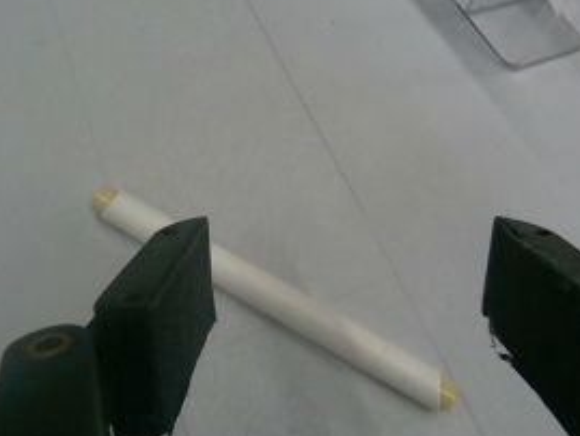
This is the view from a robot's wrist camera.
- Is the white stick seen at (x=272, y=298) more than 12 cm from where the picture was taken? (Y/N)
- Y
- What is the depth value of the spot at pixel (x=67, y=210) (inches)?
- 7.3 in
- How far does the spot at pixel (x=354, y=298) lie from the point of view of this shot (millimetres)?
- 180 mm
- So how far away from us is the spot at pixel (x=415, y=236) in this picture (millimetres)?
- 194 mm
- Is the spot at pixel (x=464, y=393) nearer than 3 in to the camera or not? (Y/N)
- N
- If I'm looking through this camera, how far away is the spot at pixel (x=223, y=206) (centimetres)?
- 19.1 cm
